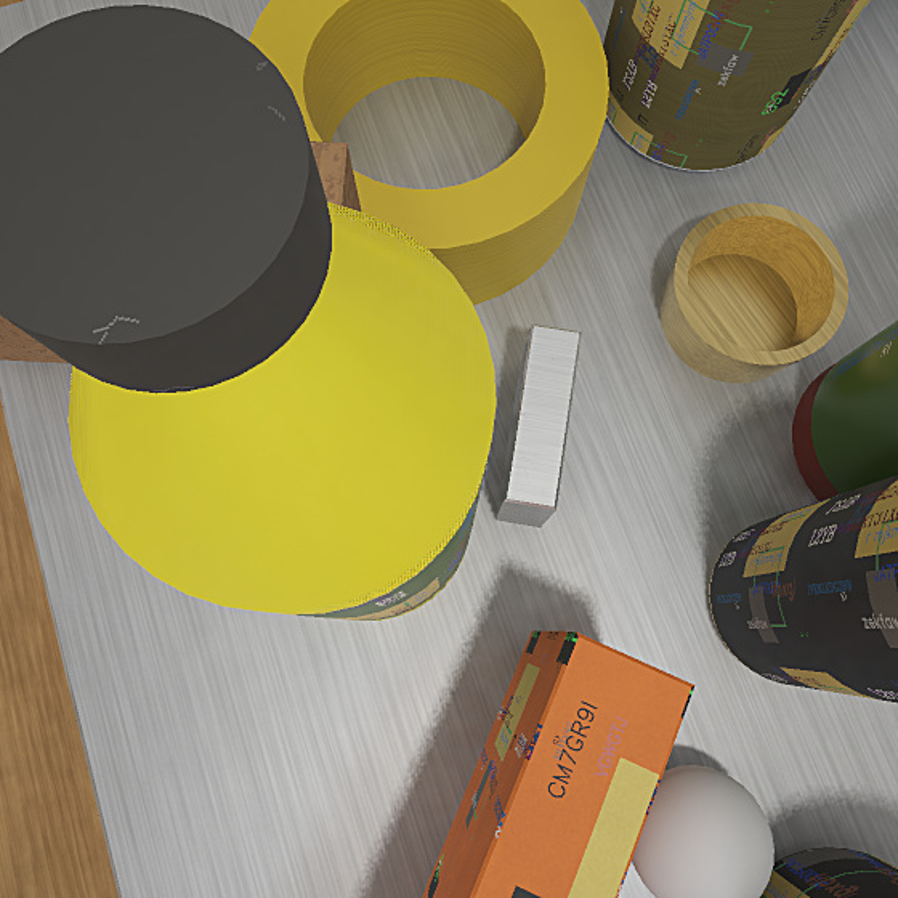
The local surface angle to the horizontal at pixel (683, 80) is 90°.
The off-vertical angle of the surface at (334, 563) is 26°.
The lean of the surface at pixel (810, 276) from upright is 4°.
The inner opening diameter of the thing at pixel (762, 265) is 2 in.
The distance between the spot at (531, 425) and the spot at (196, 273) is 7 in.
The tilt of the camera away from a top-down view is 13°.
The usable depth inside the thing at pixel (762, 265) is 1 in.
